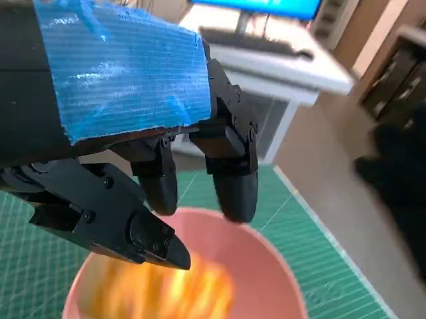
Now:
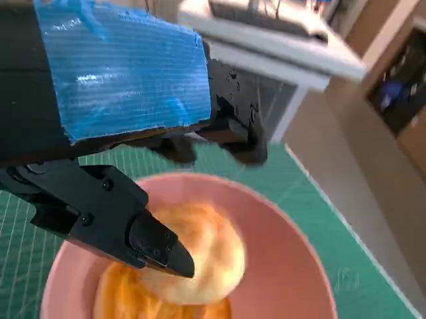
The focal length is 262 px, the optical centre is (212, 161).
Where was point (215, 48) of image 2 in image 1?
hidden
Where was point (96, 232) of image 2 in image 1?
on the gripper
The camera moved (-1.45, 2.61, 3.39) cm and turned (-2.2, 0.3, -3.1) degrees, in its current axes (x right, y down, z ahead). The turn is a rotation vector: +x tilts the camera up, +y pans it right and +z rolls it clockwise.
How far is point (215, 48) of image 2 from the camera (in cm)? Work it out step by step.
Match in image 1: hidden, so can't triangulate
Estimated depth ≈ 88.5 cm
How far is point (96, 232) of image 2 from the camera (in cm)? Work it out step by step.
Match in image 1: it moves with the camera, so can't triangulate
Estimated depth ≈ 8.4 cm
